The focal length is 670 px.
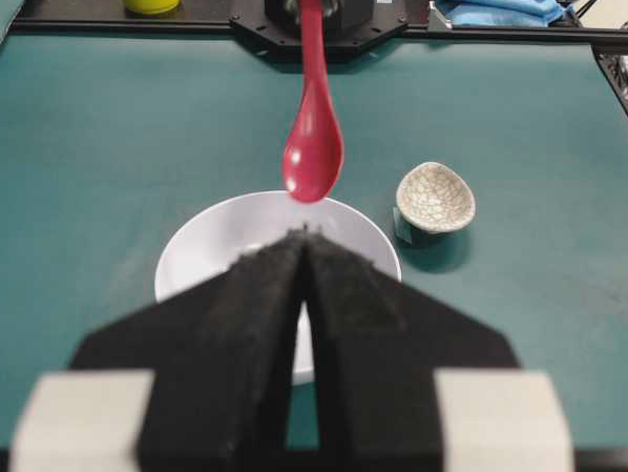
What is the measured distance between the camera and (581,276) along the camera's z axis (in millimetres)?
518

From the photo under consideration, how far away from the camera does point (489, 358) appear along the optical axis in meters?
0.066

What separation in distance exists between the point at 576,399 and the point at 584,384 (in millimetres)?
16

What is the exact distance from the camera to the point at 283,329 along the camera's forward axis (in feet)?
0.294

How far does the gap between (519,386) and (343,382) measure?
1.6cm

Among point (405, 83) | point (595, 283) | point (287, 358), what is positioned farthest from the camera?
point (405, 83)

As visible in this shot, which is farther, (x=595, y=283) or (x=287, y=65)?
(x=287, y=65)

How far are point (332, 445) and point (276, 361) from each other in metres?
0.019

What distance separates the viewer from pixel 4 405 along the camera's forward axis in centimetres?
41.6

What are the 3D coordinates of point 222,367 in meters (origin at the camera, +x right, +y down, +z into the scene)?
(-0.009, 0.012, 0.063)

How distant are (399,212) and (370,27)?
0.317m

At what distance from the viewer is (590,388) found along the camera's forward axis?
0.444 meters

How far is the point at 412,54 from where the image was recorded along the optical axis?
30.22 inches

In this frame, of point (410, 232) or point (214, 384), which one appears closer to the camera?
point (214, 384)

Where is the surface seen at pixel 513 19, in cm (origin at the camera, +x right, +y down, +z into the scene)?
(24.6, -26.8, 82.6)

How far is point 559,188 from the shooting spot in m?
0.596

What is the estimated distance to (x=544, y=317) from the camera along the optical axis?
1.600ft

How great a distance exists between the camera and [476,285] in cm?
50.8

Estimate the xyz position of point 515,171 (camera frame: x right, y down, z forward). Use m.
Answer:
(0.184, -0.059, 0.613)

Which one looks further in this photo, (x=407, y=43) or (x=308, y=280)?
(x=407, y=43)

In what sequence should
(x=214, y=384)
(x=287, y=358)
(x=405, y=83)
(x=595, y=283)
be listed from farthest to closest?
(x=405, y=83)
(x=595, y=283)
(x=287, y=358)
(x=214, y=384)

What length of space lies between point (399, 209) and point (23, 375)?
296mm

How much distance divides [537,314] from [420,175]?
0.145m
